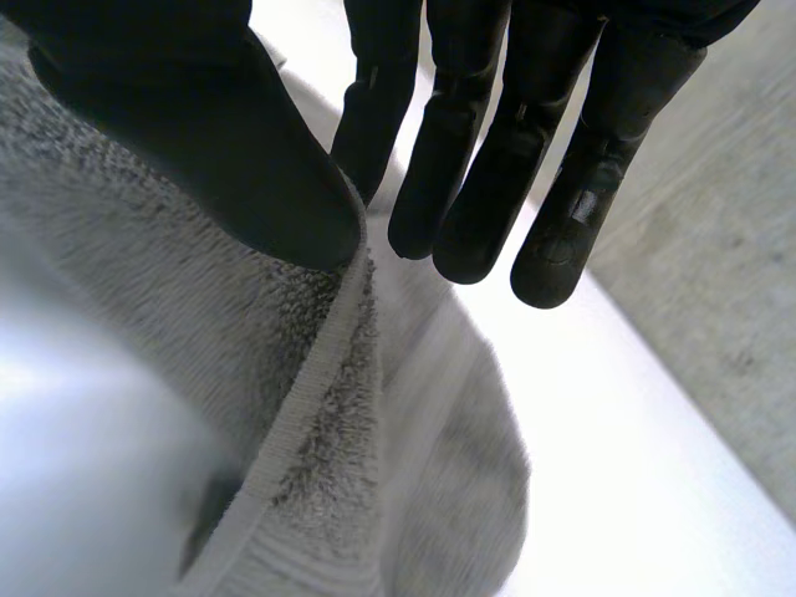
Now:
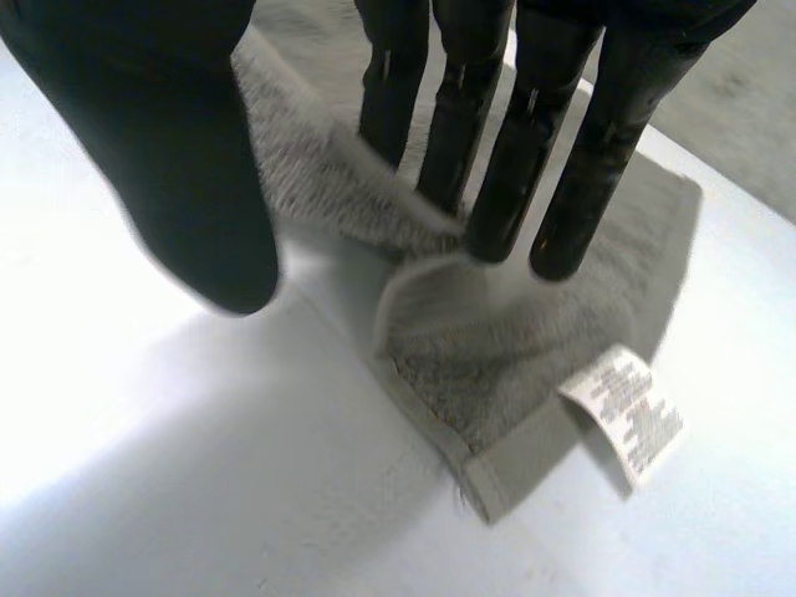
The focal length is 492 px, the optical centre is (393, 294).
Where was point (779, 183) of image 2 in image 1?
[771, 466]
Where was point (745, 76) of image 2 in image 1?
[758, 361]
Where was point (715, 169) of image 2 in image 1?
[716, 431]
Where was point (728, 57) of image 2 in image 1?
[746, 339]
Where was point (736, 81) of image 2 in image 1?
[750, 362]
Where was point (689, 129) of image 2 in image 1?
[699, 386]
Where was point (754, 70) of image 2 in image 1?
[767, 359]
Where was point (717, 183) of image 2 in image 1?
[715, 450]
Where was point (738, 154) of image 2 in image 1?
[739, 426]
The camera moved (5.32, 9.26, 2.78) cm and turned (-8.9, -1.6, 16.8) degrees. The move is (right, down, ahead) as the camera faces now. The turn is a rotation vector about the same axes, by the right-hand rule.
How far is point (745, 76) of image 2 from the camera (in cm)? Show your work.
Match in image 1: (758, 361)
Lens distortion: small
Corrected for the turn = (758, 361) rotated by (8.9, 1.6, -16.8) degrees = (775, 173)
Parallax in y = 173 - 76 = 97 px
Pixels from centre = 173 - 294 = -121 px
Depth = (focal length * move down - pixels from centre * move ahead) / parallax = (492 * 9.26 - (-121) * 2.78) / 97 = (4555.92 - (-336.38)) / 97 = 4892.3 / 97 = 50.4 cm
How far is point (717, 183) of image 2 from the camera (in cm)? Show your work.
Match in image 1: (715, 450)
Lens distortion: small
Corrected for the turn = (715, 450) rotated by (8.9, 1.6, -16.8) degrees = (748, 273)
Parallax in y = 273 - 183 = 90 px
Pixels from centre = 273 - 294 = -21 px
Depth = (focal length * move down - pixels from centre * move ahead) / parallax = (492 * 9.26 - (-21) * 2.78) / 90 = (4555.92 - (-58.38)) / 90 = 4614.3 / 90 = 51.3 cm
